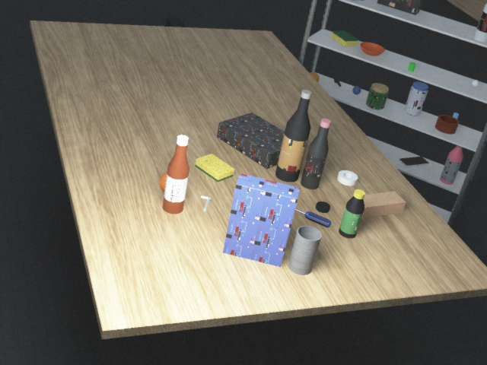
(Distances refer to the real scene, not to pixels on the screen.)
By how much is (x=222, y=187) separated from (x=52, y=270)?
86.7 cm

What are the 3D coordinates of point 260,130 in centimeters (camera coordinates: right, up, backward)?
(5.8, 17.7, -241.3)

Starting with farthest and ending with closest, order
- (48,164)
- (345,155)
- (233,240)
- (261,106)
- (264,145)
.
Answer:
1. (48,164)
2. (261,106)
3. (345,155)
4. (264,145)
5. (233,240)

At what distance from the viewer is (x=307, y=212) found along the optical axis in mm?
2099

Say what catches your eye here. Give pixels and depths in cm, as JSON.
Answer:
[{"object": "box", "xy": [253, 138], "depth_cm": 235.3}, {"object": "bottle", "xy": [316, 157], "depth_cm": 219.5}]

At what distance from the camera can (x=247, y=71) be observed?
9.742ft

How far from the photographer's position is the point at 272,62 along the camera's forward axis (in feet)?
10.177

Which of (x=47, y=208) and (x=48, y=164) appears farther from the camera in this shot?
(x=48, y=164)

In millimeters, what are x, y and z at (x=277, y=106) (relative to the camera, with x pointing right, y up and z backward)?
(130, 290, -2730)

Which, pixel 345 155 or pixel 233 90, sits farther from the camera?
pixel 233 90

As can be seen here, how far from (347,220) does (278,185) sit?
316 mm

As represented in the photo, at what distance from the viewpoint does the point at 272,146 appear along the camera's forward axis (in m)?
2.332

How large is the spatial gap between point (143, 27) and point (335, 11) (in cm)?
314.1

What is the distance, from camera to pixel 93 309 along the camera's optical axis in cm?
252.4

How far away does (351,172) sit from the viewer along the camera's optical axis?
92.58 inches

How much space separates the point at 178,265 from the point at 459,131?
6.119ft

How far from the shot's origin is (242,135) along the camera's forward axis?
2358mm

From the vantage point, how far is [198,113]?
8.426ft
